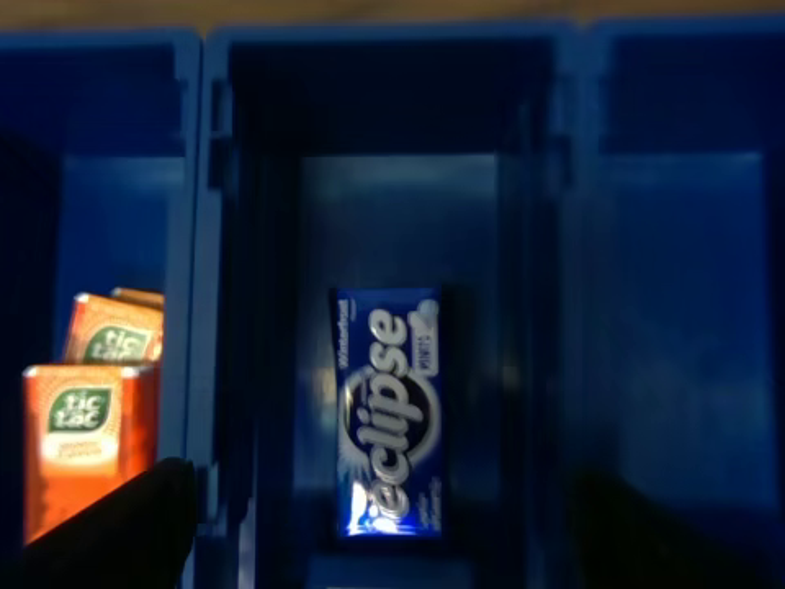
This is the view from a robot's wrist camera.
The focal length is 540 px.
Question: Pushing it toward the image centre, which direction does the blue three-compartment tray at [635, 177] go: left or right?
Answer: Left.

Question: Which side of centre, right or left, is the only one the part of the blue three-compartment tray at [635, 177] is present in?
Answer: Right.

